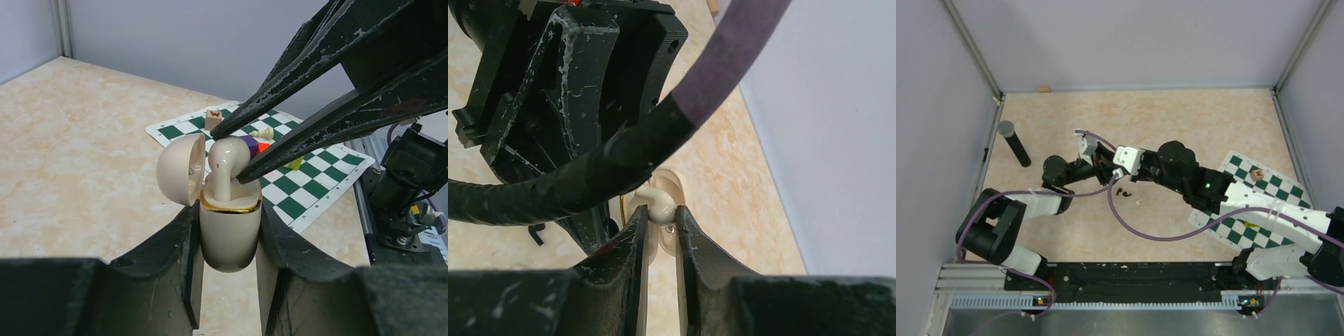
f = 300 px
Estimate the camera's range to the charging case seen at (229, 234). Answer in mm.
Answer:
Maybe 101 millimeters.
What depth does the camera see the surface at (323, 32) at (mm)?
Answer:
It's roughly 96 millimeters from the lens.
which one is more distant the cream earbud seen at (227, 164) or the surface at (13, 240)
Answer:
That would be the surface at (13, 240).
